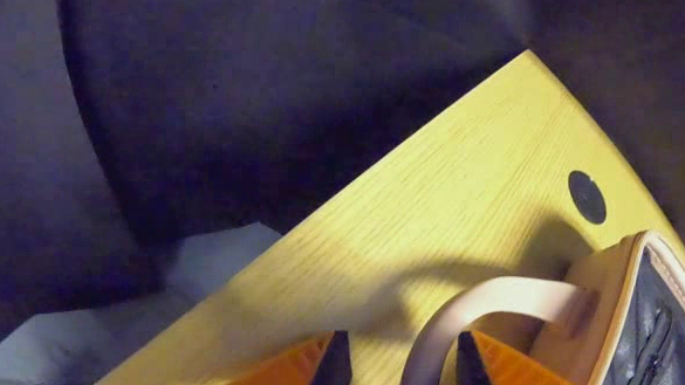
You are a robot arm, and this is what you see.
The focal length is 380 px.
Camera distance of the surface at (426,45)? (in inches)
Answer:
13.1 in
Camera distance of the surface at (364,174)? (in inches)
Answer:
8.8 in
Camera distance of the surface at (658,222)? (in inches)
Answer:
12.7 in
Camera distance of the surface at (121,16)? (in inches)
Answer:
9.0 in
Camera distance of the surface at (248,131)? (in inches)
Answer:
14.1 in
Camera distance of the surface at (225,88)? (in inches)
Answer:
12.5 in
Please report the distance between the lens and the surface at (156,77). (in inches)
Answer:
11.3 in
